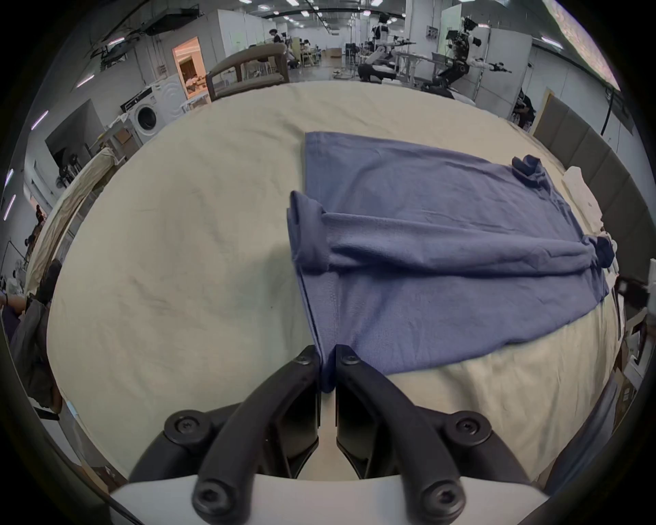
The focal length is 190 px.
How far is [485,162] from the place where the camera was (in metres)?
0.222

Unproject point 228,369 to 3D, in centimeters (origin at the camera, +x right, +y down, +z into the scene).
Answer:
(-7.9, 8.5, 12.6)

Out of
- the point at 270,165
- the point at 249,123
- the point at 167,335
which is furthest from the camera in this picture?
the point at 249,123

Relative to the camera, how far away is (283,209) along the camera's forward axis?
0.641ft

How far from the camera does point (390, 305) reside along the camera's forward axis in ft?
0.486

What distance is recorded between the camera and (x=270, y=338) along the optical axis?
13.8 centimetres

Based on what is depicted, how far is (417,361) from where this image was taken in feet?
0.431

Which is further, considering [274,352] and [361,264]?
[361,264]

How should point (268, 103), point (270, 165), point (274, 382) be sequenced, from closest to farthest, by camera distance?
point (274, 382) → point (270, 165) → point (268, 103)

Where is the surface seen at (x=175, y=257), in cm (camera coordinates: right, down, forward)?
(-16.9, -0.6, 17.2)

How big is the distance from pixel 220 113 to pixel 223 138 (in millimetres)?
292

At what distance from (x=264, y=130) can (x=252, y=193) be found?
0.198 meters

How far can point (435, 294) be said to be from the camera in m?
0.152

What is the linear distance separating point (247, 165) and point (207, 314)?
0.690ft

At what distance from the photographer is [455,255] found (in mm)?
156

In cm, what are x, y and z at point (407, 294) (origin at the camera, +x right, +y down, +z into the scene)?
(6.6, 2.6, 15.2)

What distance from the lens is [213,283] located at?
0.157 m

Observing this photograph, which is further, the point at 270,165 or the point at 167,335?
the point at 270,165

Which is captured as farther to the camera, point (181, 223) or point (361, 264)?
point (181, 223)

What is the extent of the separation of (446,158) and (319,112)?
28.9cm

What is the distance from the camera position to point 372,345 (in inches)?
5.32

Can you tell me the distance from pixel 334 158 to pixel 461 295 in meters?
0.206

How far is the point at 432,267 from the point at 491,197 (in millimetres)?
167
